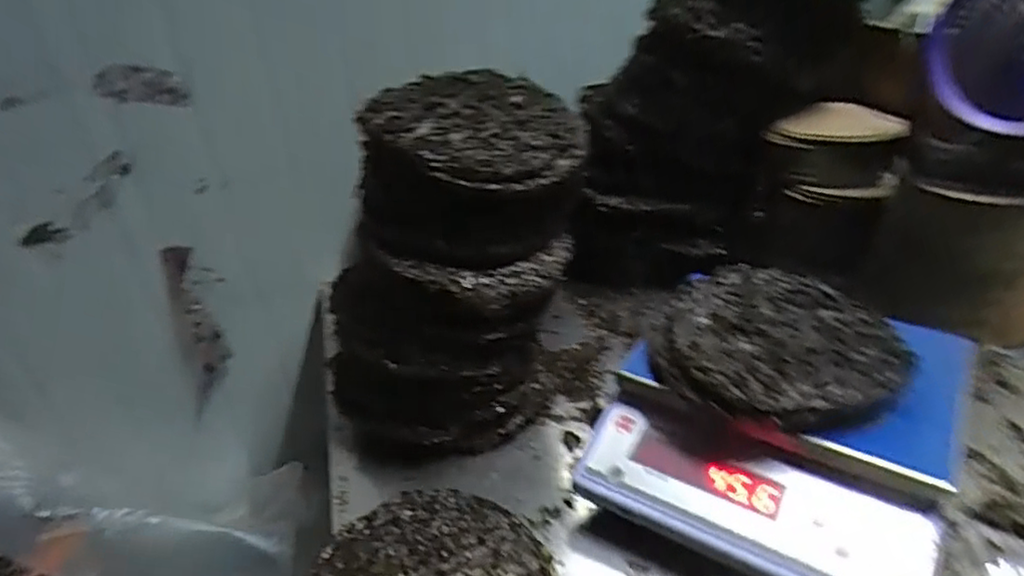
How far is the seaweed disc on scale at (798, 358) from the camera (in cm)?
59.2
